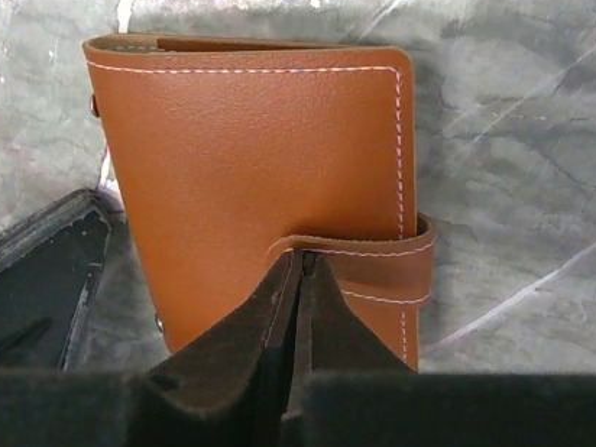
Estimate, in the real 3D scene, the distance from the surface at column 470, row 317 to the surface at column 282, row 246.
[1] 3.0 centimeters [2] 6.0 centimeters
2
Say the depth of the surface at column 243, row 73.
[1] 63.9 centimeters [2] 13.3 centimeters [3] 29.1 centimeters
2
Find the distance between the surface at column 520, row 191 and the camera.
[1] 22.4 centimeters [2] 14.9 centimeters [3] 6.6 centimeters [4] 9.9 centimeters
2
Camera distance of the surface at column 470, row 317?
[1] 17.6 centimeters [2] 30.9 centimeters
1
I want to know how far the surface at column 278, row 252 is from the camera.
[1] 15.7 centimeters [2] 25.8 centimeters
1
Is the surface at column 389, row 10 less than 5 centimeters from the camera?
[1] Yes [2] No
2
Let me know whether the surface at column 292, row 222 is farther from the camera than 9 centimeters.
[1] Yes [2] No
1
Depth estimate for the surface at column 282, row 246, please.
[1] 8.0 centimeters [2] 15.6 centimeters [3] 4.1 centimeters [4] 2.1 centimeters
2
